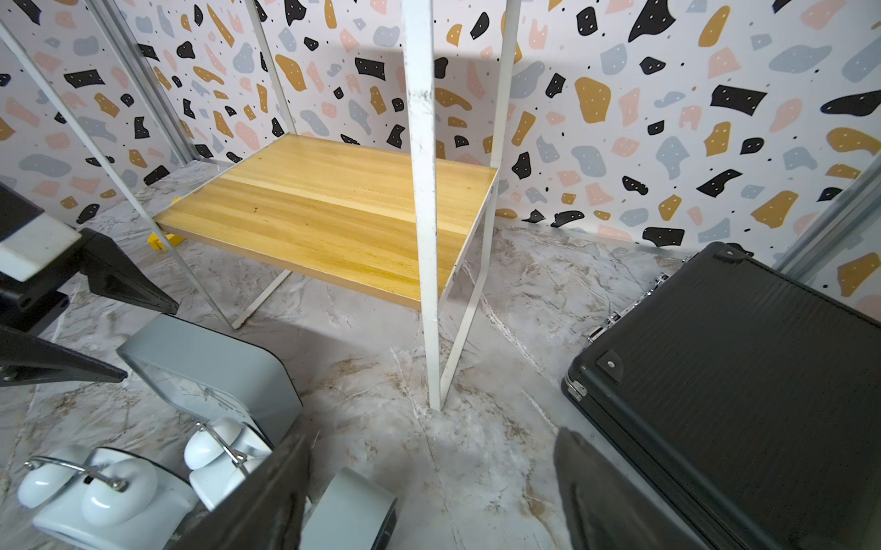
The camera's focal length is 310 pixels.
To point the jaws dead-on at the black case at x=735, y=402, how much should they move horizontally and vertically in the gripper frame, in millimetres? right: 257 / down: 122
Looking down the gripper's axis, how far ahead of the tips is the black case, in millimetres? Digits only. 129
